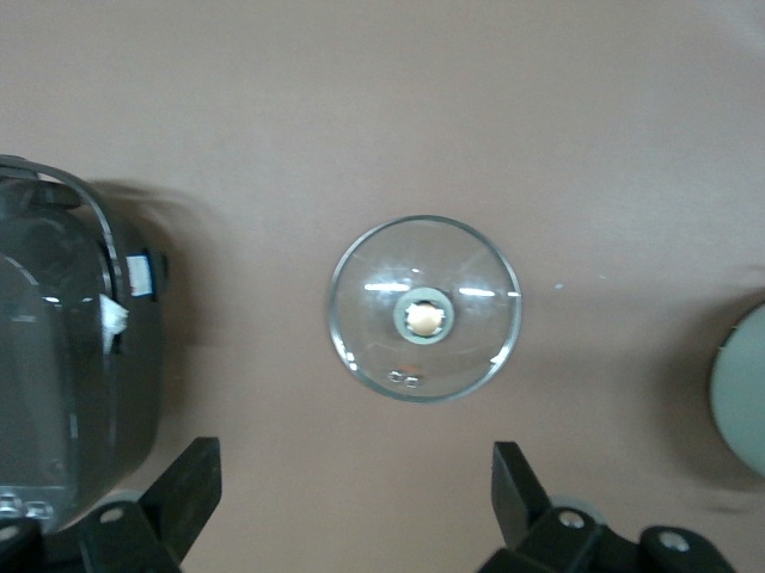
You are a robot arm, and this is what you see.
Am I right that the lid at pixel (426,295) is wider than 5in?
Yes
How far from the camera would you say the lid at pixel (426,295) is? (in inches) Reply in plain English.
The estimated depth of the lid at pixel (426,295) from the camera is 21.7in.
